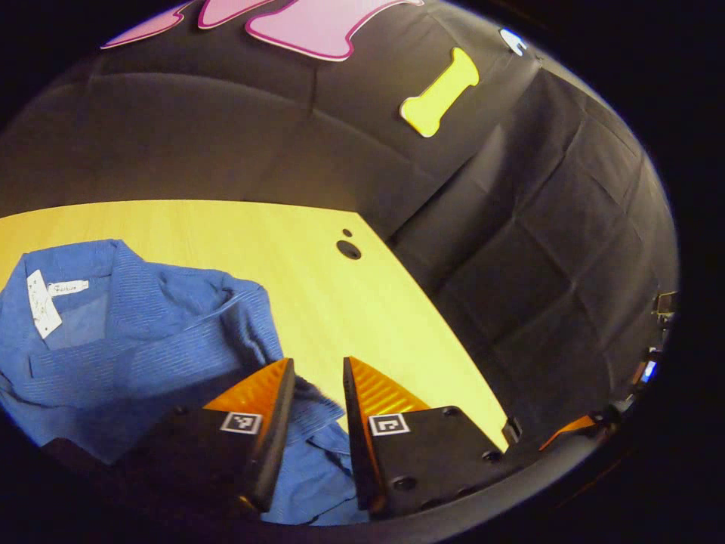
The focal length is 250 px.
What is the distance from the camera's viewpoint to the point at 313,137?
1.087 feet

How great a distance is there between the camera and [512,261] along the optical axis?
0.650 metres

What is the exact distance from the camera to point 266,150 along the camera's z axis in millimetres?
305

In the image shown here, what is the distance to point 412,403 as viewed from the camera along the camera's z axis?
93 mm

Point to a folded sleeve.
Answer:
(191, 340)

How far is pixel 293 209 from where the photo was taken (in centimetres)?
43.6

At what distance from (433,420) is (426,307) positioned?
1.327 ft

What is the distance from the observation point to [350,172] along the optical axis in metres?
0.431

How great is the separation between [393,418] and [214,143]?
37.2cm

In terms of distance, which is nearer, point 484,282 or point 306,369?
point 306,369

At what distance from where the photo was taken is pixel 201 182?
280 mm

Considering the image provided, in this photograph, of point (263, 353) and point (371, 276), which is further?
point (371, 276)

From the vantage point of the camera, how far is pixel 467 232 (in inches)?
27.58

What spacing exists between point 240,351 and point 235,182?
293mm

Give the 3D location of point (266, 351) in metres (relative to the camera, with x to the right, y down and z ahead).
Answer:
(-0.087, 0.085, 0.200)

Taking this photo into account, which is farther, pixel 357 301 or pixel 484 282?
pixel 484 282

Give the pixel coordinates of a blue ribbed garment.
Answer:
(152, 355)

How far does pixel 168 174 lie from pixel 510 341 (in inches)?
40.01

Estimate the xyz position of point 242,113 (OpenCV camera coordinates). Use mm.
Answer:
(-143, -240, 222)
